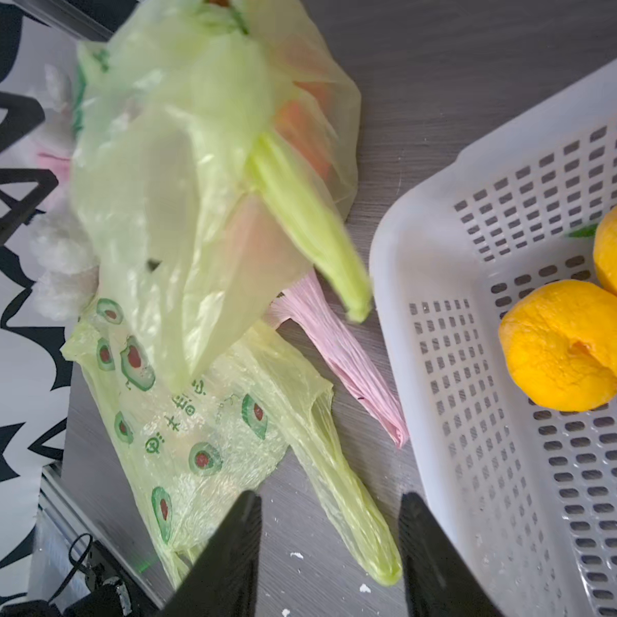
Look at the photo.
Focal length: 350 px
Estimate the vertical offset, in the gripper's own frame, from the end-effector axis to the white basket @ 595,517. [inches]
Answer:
4.7in down
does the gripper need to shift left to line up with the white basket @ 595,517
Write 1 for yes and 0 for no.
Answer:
0
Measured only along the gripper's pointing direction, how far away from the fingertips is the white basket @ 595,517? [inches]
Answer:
around 3.2in
